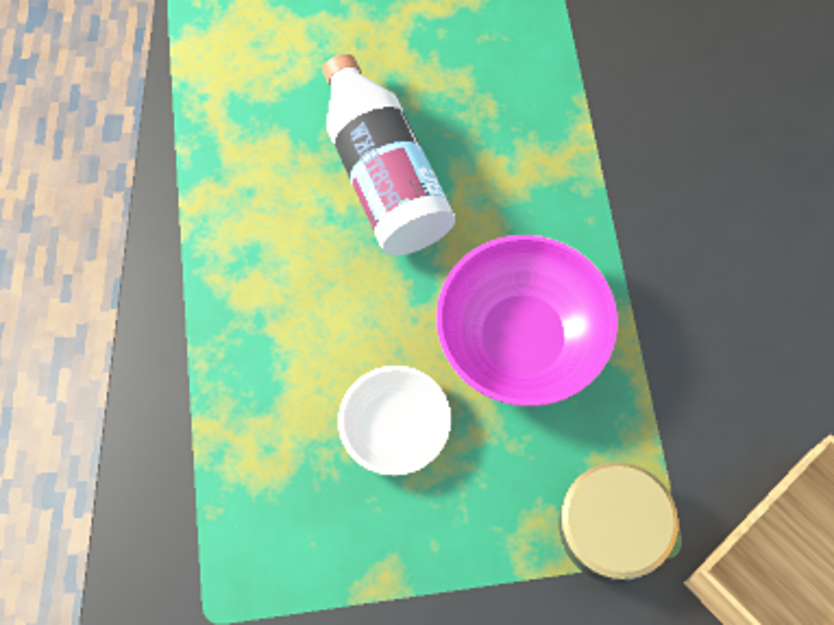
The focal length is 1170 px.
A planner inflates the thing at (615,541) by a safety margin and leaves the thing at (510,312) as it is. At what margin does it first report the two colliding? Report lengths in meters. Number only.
0.055
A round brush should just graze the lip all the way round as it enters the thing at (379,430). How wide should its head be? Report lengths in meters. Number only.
0.078
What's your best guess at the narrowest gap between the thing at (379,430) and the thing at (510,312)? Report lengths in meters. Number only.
0.020
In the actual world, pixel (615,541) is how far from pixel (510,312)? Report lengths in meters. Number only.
0.202
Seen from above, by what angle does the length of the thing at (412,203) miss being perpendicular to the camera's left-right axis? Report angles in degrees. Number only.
21
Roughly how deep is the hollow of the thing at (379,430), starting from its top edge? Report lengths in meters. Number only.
0.018
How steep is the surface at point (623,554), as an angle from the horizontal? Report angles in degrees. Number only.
0
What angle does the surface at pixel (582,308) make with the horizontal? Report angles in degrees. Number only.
40
